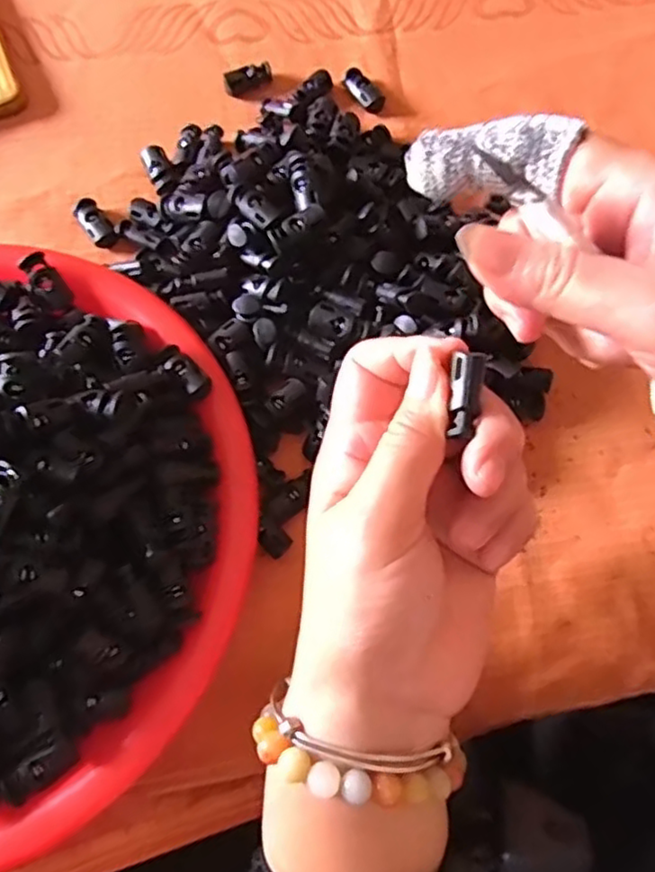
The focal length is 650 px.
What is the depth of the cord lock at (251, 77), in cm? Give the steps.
Edges: (225, 87), (271, 72)
Real size ≈ 2.8 cm
Size in pixels = sqrt((271 - 225)^2 + (87 - 72)^2) = 48 px
Distance = focal length * real size / size in pixels = 650 * 2.8 / 48 = 37.9 cm
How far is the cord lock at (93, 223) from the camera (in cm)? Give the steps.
Edges: (78, 201), (113, 247)
Real size ≈ 3.0 cm
Size in pixels = sqrt((113 - 78)^2 + (247 - 201)^2) = 58 px
Distance = focal length * real size / size in pixels = 650 * 3.0 / 58 = 33.6 cm
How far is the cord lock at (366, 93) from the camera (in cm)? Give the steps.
Edges: (345, 73), (383, 109)
Real size ≈ 2.9 cm
Size in pixels = sqrt((383 - 345)^2 + (109 - 73)^2) = 52 px
Distance = focal length * real size / size in pixels = 650 * 2.9 / 52 = 36.2 cm
